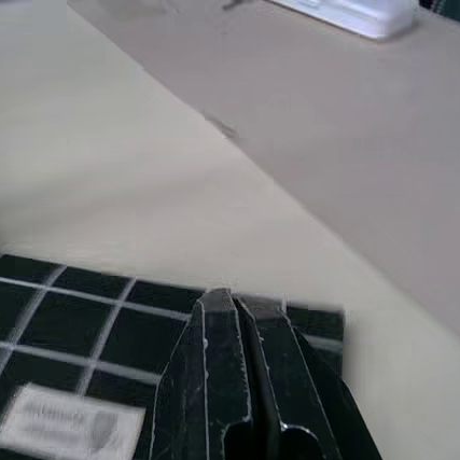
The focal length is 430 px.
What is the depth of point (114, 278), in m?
0.223
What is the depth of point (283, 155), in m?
0.318
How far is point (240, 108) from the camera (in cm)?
35.8
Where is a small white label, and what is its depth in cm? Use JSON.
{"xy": [91, 435], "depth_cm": 16.6}
